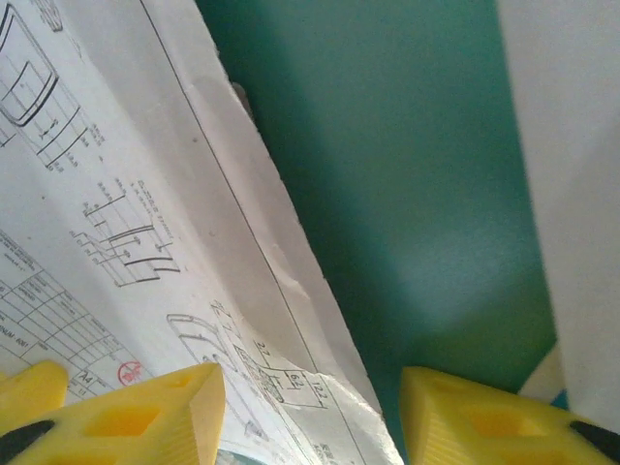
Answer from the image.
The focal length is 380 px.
1. is the pale sheet @ (x=582, y=195) on the gripper's right side
Answer yes or no.
yes
2. Which direction, up or down in its own view, must the hand go to point right at the pale sheet @ (x=582, y=195)?
up
